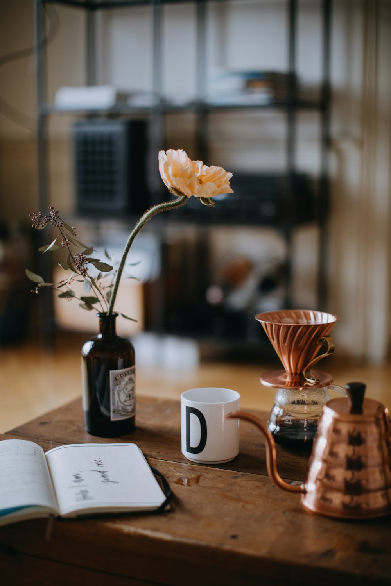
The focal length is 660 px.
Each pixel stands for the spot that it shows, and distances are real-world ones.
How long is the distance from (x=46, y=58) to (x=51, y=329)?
1522mm

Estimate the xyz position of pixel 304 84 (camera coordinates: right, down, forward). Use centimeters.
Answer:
(52, -100, 315)

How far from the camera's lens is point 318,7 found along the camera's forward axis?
10.0 feet

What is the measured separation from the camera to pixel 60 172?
3.82 metres

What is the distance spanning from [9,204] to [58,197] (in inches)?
14.3

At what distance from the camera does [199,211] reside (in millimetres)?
3057

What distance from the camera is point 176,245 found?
3498 mm

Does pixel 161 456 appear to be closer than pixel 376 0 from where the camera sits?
Yes

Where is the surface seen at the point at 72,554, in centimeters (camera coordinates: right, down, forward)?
(-17, 36, 91)

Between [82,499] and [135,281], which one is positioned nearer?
[82,499]

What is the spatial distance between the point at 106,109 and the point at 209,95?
48 centimetres

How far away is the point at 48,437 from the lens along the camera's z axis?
121 cm

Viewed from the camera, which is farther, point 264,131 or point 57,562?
point 264,131

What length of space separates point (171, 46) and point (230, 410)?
281 centimetres

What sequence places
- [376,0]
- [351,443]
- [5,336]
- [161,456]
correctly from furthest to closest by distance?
[5,336] > [376,0] > [161,456] > [351,443]

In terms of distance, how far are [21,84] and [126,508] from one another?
3194mm

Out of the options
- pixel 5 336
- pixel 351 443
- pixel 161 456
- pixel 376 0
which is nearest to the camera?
pixel 351 443

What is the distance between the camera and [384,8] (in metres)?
2.96

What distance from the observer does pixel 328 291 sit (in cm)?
323

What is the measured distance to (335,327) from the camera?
3229 millimetres

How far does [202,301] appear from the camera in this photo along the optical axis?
3414 millimetres

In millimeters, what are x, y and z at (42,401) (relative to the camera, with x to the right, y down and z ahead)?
(-619, 437, 2654)

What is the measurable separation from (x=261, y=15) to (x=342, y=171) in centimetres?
86
